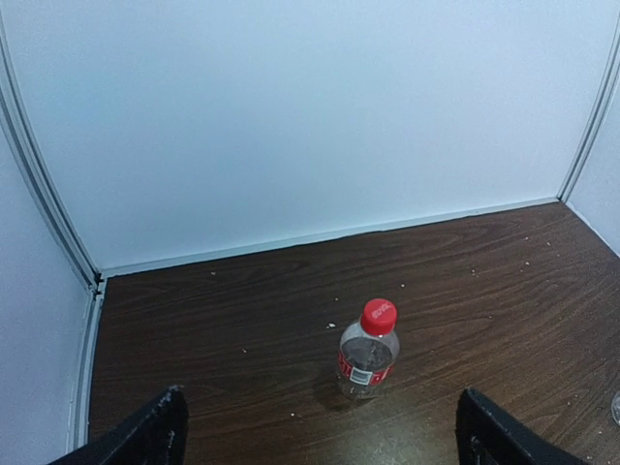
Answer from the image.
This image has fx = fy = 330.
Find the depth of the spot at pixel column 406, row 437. 330 mm.
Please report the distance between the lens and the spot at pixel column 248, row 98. 415 mm.
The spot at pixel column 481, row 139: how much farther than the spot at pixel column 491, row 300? 81 mm.
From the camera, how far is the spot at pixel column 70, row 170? 390 mm.
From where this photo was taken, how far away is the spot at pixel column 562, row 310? 464 mm.
